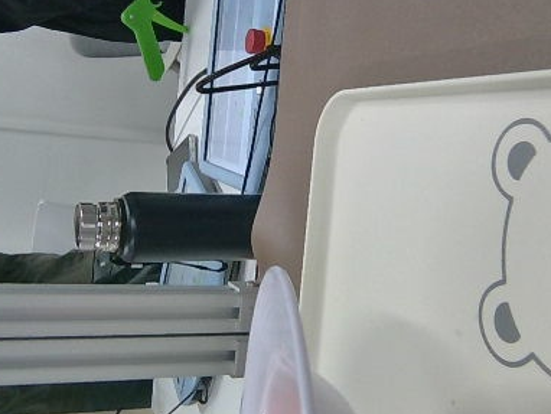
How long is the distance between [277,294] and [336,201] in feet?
0.563

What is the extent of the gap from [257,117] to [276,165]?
223 mm

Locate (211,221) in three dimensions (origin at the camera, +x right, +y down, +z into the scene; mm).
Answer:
(-50, 11, 515)

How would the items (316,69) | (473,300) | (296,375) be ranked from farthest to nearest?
(316,69)
(473,300)
(296,375)

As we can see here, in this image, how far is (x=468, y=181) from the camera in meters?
0.284

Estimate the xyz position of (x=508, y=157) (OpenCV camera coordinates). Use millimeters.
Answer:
(91, -19, 263)

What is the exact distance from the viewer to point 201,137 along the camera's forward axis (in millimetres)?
876

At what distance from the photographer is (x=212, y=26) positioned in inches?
34.67

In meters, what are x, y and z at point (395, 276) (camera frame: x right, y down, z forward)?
(0.058, 0.033, 0.327)

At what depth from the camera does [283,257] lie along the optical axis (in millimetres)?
450

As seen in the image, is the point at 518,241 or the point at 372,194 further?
the point at 372,194

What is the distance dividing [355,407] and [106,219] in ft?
0.793

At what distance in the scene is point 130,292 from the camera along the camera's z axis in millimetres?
443

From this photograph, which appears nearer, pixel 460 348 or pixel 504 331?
pixel 504 331

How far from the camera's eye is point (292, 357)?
18.9 centimetres

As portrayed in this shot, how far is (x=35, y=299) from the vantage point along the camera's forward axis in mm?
419

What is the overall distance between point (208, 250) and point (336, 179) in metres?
0.168

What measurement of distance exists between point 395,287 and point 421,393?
50mm

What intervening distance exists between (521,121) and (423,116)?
62mm

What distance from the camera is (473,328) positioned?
276mm

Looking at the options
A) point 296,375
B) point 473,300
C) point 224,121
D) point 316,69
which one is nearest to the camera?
point 296,375

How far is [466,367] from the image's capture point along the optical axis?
27.9 cm
